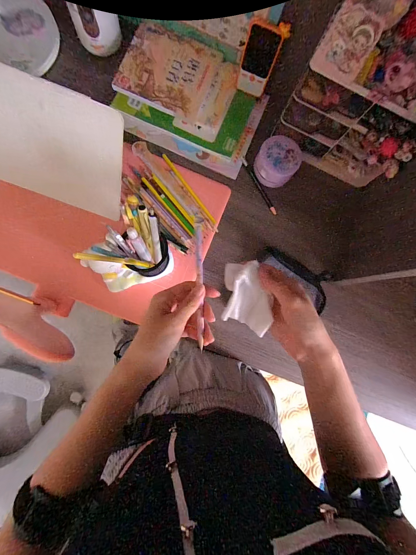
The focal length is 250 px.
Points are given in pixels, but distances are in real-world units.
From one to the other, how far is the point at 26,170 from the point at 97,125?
6.87 inches

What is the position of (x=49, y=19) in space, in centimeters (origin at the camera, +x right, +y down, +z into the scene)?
(-31.8, -51.9, 51.1)

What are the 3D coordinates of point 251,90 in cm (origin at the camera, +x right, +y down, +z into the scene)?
(8.8, -38.4, 52.1)

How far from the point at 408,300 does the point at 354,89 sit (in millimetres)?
426

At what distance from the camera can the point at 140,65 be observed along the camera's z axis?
1.606 ft

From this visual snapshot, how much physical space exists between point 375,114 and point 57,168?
0.52 metres

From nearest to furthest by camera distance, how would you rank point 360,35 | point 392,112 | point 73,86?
point 360,35 < point 392,112 < point 73,86

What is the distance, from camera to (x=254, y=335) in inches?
19.77

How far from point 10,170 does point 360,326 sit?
0.74 metres

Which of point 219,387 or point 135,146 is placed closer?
point 219,387

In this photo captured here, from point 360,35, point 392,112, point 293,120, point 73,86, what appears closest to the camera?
point 360,35

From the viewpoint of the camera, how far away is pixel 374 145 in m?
0.44

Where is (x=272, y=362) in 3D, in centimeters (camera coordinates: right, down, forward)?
(12.5, 16.6, 49.4)

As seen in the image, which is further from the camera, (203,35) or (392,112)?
(203,35)

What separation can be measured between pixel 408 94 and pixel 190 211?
0.38 metres

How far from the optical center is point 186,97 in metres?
0.50

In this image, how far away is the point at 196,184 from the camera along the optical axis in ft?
1.72

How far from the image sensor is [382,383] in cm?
52.5

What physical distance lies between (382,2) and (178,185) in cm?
37.4

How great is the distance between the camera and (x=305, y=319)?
280 millimetres

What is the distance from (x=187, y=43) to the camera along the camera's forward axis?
0.50 meters

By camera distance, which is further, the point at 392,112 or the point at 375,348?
the point at 375,348

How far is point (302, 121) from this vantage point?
0.48 metres
